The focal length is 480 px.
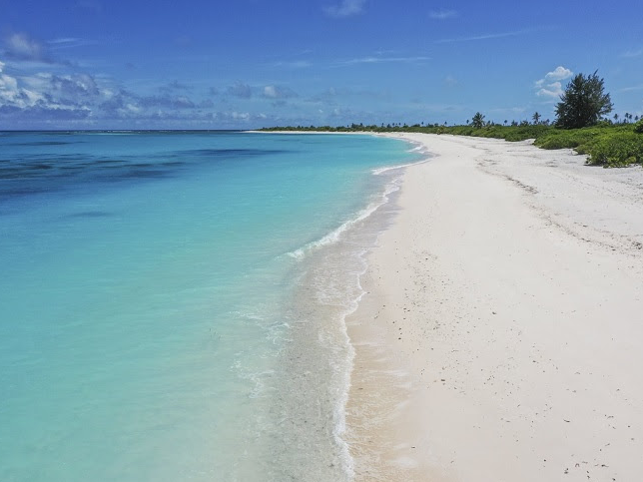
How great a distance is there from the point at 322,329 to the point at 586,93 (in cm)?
5480

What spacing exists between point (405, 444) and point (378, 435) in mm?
285

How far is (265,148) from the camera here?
230 ft

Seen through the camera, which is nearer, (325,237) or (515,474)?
(515,474)

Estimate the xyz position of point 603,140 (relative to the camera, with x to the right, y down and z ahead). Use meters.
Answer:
(16.01, -5.71, 27.69)

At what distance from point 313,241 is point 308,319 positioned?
4.89 metres

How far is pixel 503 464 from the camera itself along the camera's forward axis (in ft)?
13.3

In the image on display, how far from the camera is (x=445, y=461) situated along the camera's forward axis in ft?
13.7

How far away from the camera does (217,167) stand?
37.3m

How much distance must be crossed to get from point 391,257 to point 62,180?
80.7 feet

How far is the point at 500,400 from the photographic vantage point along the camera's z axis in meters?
4.93

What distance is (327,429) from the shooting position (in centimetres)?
474

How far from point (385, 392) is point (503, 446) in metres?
1.40

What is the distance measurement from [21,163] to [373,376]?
145 ft

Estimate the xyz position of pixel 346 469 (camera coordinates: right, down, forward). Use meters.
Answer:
(0.22, 1.99, 4.16)

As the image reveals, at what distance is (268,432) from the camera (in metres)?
4.73

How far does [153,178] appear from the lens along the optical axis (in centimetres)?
2913

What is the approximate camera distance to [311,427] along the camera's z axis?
15.7ft

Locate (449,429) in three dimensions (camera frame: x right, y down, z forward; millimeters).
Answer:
(1225, 1805, 4589)

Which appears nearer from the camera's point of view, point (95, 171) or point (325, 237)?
point (325, 237)

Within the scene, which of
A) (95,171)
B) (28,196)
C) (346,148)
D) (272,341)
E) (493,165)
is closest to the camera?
(272,341)

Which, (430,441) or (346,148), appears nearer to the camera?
(430,441)

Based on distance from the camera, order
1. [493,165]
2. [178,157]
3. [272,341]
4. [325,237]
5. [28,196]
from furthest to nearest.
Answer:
[178,157], [493,165], [28,196], [325,237], [272,341]
